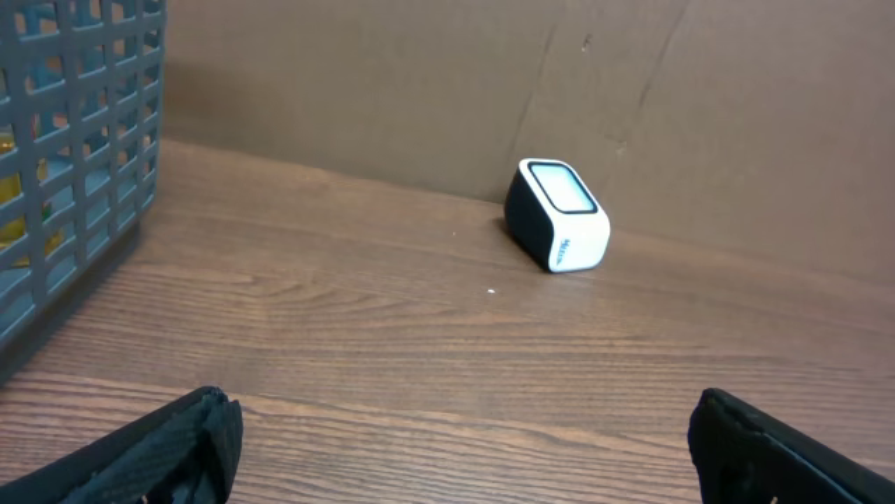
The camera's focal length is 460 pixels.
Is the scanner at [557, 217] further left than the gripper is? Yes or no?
No.

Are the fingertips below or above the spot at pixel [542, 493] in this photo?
Above.

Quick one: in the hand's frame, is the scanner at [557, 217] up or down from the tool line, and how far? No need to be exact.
0.11 meters down.

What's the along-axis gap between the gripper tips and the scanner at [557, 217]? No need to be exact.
0.38 meters.

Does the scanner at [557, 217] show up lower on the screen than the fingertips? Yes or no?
No.

